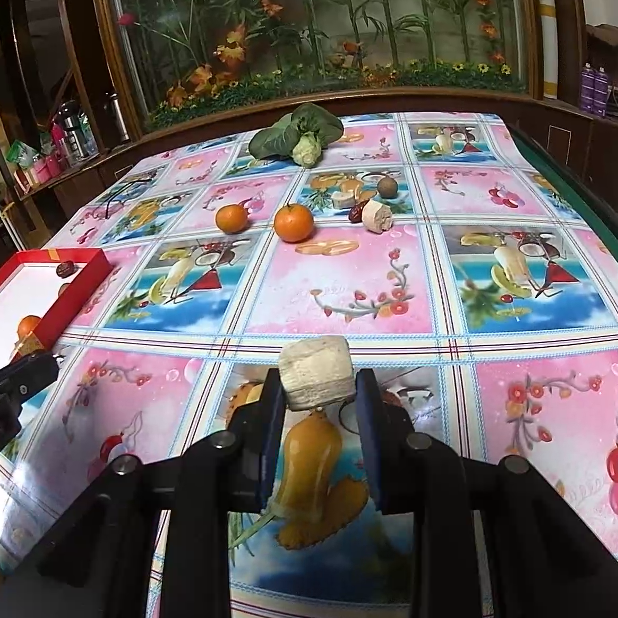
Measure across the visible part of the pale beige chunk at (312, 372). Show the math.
Actual size ≈ 2.5 cm
Opposite edges: (281, 380), (352, 363)
Size in pixels = √((352 − 281)² + (380 − 363)²) = 73 px
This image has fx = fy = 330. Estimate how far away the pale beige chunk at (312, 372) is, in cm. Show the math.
Depth = focal length × actual size ÷ size in pixels = 330 × 2.5 ÷ 73 = 11.3 cm
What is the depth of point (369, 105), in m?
1.084
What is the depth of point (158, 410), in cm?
17.7
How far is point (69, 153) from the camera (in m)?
1.320
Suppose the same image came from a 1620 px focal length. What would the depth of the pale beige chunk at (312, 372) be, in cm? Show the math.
Depth = focal length × actual size ÷ size in pixels = 1620 × 2.5 ÷ 73 = 55.5 cm
